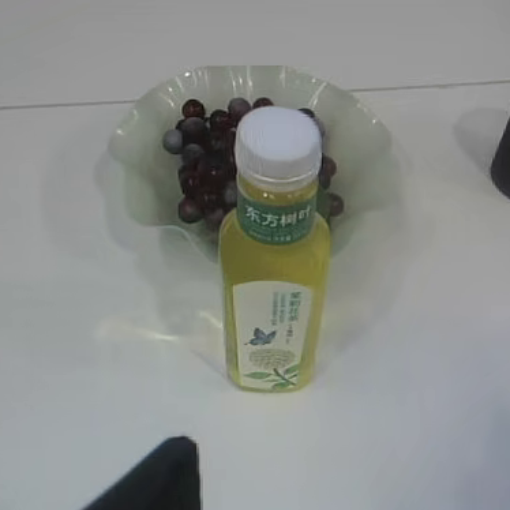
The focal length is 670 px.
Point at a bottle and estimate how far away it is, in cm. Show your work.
Position in the image: (274, 242)
Edge pixels: (220, 248), (329, 248)
Span in the image = 329 - 220 = 109 px
Actual span ~ 5.9 cm
Depth = focal length * actual span / span in the image = 670 * 5.9 / 109 = 36.3 cm
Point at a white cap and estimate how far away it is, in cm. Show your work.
Position in the image: (277, 150)
Edge pixels: (236, 142), (321, 151)
Span in the image = sqrt((321 - 236)**2 + (151 - 142)**2) = 85 px
Actual span ~ 3.9 cm
Depth = focal length * actual span / span in the image = 670 * 3.9 / 85 = 30.7 cm
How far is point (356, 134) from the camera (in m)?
0.565
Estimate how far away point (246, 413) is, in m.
0.449
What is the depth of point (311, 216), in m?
0.347
